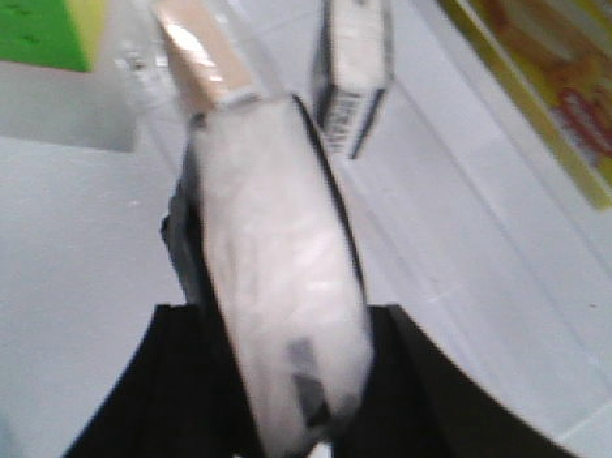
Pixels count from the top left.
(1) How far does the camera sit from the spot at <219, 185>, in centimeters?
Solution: 9
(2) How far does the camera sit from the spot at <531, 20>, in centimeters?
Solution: 24
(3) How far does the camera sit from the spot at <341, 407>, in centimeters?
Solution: 9
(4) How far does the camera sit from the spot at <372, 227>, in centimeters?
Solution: 40
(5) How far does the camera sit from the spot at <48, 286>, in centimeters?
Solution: 36
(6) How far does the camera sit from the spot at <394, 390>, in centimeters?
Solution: 9
